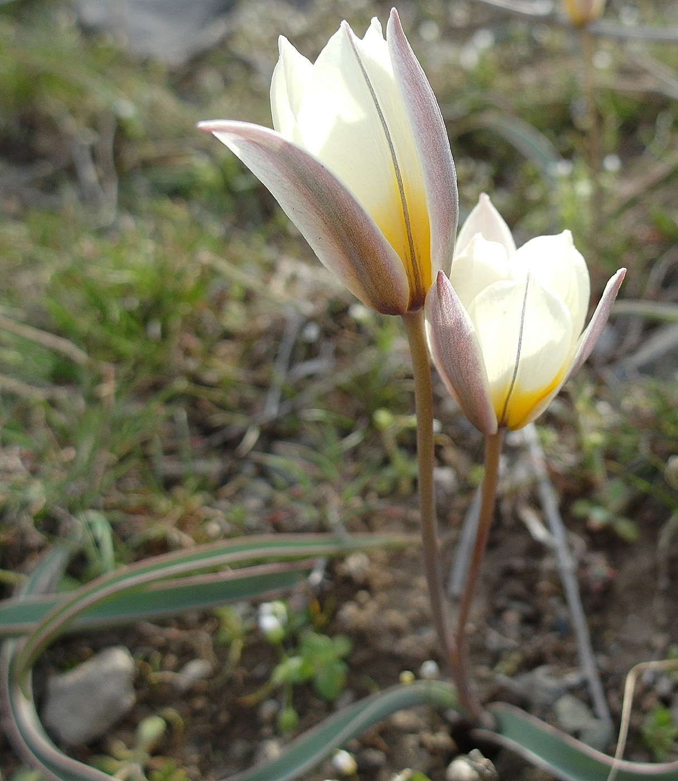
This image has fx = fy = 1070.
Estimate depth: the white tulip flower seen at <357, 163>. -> ~13.0 centimetres
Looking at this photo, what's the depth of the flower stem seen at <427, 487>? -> ~15.2 centimetres
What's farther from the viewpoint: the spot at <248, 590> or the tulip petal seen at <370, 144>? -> The spot at <248, 590>
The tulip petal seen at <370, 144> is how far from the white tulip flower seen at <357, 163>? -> ~0.3 centimetres
